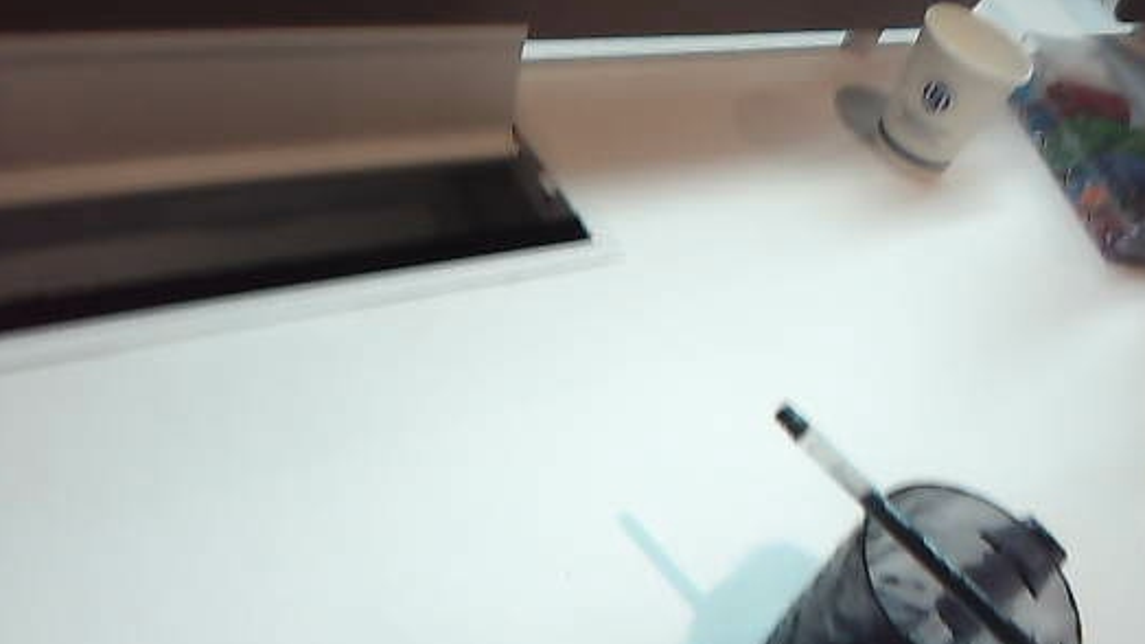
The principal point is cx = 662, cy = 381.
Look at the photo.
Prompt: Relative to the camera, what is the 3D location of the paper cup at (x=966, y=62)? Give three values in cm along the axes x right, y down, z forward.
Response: (17.9, -18.8, 58.6)

